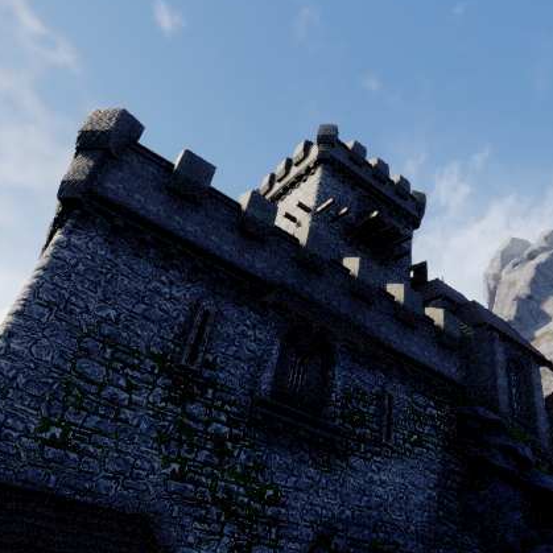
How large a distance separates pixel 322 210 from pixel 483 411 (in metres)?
15.4

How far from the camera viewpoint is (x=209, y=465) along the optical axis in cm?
1337

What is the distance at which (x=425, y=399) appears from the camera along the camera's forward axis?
65.8ft

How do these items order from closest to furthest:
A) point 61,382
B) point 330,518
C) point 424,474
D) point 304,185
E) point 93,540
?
point 93,540, point 61,382, point 330,518, point 424,474, point 304,185

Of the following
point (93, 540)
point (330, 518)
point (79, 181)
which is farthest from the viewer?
point (330, 518)

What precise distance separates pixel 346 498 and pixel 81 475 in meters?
9.44

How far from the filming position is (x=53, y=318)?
12388 millimetres

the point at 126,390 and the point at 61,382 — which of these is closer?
the point at 61,382

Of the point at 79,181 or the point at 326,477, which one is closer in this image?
the point at 79,181

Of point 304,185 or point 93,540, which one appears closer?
point 93,540

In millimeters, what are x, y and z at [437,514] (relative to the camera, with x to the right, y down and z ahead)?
(6920, 10196, 17885)

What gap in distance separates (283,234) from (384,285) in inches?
569

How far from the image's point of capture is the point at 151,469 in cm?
1241

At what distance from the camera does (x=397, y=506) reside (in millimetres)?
16930

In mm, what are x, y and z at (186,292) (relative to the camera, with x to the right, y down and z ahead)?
(-3169, 555, 15032)

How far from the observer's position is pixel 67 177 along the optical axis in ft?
45.8

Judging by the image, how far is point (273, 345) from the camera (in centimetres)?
1611

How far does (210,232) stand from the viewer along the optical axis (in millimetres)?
15984

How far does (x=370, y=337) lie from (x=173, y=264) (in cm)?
921

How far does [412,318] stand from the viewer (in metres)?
20.4

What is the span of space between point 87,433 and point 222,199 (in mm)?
9390

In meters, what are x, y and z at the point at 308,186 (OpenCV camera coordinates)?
(2.36, -6.66, 31.29)

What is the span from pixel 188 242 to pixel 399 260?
21049 mm
